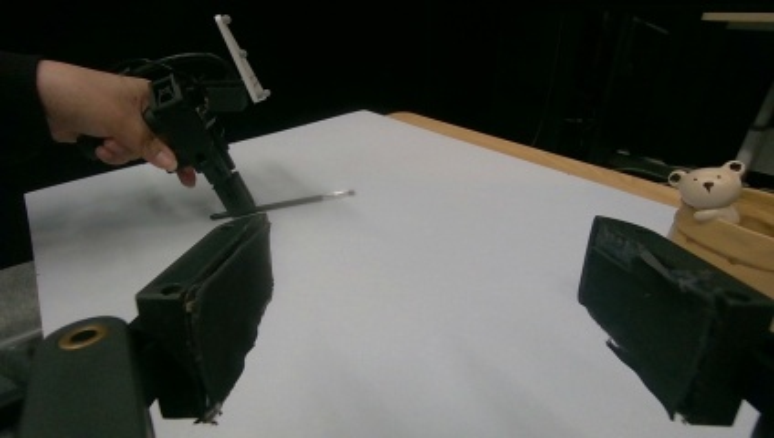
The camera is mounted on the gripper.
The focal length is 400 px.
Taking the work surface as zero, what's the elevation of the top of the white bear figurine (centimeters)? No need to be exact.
about 10 centimeters
